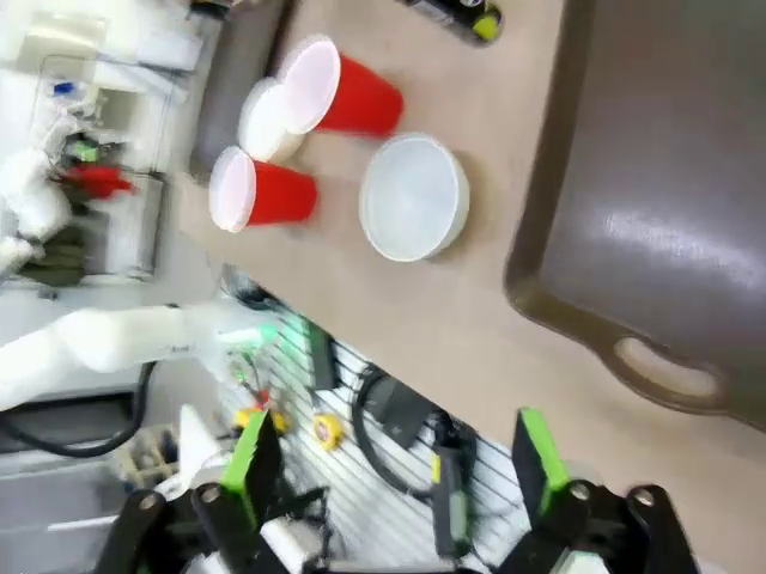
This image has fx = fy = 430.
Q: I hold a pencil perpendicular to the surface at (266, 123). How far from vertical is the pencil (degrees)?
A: Approx. 5°
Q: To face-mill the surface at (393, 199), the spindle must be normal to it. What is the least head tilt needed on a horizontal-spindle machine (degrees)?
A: Approx. 32°
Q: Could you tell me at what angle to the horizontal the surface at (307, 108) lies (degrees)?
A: Approx. 2°
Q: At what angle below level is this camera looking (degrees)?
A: Approx. 46°
